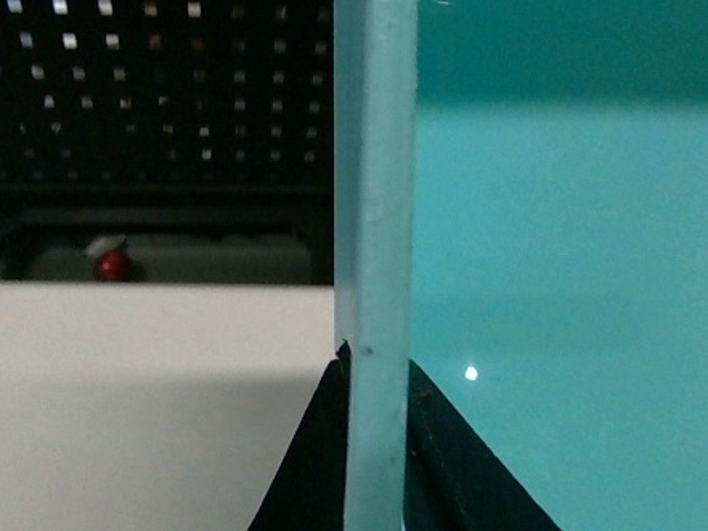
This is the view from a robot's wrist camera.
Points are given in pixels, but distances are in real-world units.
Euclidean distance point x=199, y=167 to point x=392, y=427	26.6 inches.
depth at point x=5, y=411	14.8 inches.
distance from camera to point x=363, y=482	2.9 inches.
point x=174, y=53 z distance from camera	22.5 inches.
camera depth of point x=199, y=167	28.1 inches.
